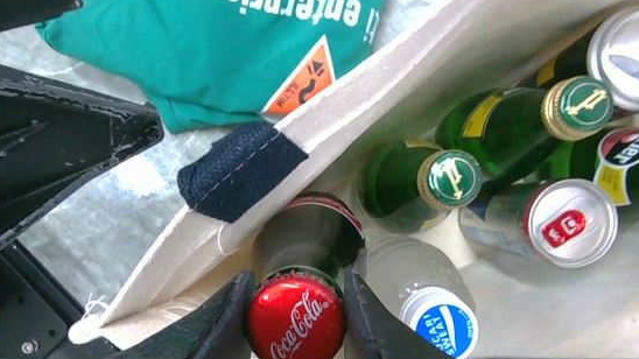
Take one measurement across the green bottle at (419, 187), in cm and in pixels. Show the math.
True size ≈ 5.4 cm
Opposite edges: (419, 142), (419, 230)
Apparent size = 230 - 142 = 88 px
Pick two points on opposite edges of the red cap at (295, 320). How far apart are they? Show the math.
True size ≈ 2.3 cm
Opposite edges: (248, 320), (345, 320)
Apparent size = 345 - 248 = 97 px
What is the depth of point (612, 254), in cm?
29.6
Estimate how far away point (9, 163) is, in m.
0.121
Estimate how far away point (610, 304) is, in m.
0.254
